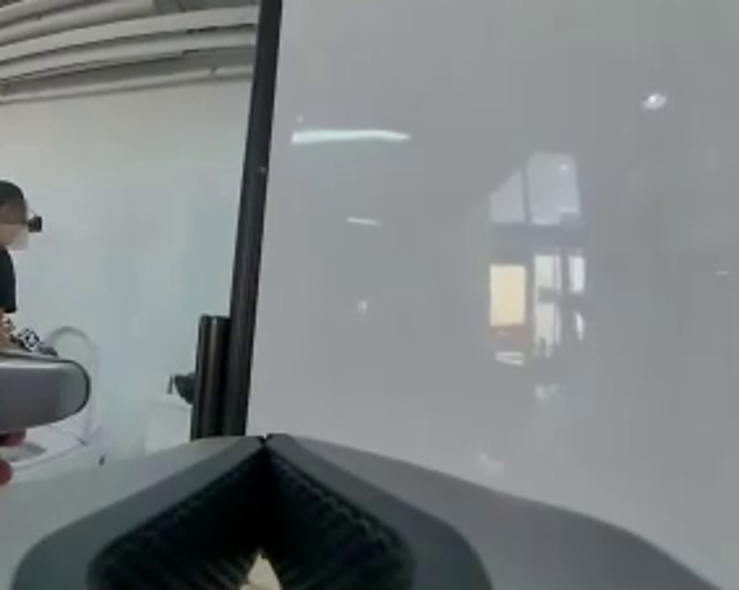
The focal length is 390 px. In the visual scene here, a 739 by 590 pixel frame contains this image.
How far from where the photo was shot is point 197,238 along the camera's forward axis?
6.382 ft

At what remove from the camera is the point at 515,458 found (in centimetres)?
28.3

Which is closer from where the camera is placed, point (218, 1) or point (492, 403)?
point (492, 403)

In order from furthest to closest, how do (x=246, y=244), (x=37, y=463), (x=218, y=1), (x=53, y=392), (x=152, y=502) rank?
(x=218, y=1)
(x=37, y=463)
(x=246, y=244)
(x=53, y=392)
(x=152, y=502)

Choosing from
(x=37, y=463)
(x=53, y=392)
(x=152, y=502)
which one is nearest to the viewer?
(x=152, y=502)

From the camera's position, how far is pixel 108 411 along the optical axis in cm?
185.3

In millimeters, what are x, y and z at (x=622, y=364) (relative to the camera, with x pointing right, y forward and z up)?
(192, 291, -54)

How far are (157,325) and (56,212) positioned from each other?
999 millimetres

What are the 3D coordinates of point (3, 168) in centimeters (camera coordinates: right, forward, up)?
(-240.4, 181.8, 80.7)

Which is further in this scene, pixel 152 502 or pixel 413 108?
pixel 413 108

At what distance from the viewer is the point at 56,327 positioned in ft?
6.030

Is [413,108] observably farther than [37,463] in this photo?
No

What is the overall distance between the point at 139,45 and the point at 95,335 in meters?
1.666

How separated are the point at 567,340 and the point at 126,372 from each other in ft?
7.162

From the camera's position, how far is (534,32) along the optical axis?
298mm

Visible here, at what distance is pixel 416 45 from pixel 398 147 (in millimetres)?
94

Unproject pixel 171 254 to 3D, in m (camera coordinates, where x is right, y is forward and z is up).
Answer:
(-1.056, 1.926, 0.204)

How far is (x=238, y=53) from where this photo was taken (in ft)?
6.279

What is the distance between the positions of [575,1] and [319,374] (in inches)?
15.57

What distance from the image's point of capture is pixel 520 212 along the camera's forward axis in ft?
0.954

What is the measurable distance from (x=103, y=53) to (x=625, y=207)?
96.80 inches

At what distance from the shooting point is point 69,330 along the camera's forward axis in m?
1.782

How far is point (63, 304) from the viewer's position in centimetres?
184.9
